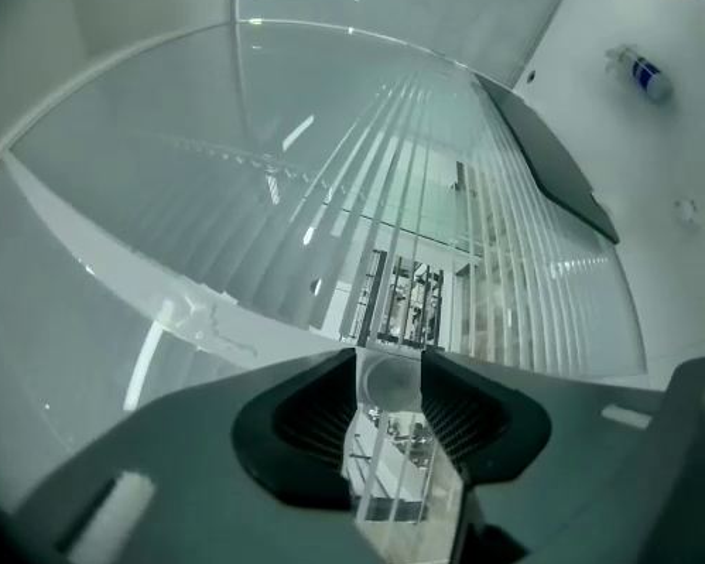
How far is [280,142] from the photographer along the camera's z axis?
24.4 centimetres

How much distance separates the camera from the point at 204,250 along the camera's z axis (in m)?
0.175

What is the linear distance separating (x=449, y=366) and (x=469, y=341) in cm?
10.5

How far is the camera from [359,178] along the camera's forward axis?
0.231m

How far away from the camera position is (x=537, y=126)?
342 millimetres

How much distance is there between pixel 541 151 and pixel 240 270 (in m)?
0.510

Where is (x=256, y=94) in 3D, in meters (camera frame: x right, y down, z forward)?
(-0.192, -0.330, 0.292)

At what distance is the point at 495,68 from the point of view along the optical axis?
55.0 centimetres

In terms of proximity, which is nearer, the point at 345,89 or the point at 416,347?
the point at 416,347

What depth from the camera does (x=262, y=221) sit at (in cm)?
19.4

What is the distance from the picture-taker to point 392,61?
47.1cm

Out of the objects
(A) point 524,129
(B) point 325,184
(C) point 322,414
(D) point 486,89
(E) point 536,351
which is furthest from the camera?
(D) point 486,89

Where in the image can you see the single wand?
[390, 385]

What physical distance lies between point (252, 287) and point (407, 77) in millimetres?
660

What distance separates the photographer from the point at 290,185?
216 mm

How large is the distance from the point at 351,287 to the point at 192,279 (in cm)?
13.3

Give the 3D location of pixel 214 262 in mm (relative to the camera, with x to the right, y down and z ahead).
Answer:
(-119, -14, 173)

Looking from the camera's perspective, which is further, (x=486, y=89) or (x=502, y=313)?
(x=486, y=89)
